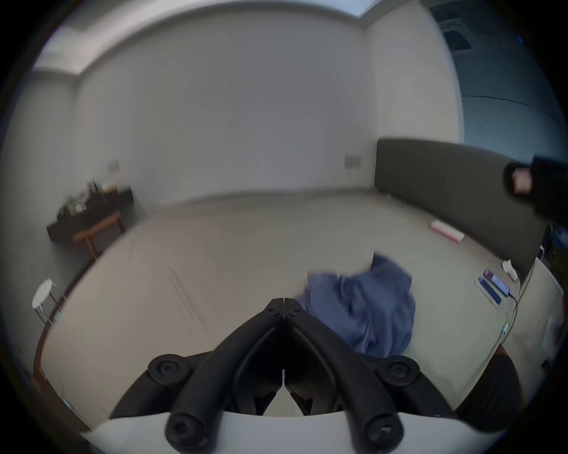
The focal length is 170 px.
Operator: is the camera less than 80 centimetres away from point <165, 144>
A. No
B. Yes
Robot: A
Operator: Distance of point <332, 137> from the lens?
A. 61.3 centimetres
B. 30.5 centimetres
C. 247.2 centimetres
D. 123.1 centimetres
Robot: D
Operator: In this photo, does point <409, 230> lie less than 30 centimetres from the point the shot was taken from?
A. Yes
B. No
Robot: B
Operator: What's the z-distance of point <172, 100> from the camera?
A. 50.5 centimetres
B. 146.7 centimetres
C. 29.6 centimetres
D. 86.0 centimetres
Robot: D
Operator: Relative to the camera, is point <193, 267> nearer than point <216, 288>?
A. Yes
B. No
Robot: B
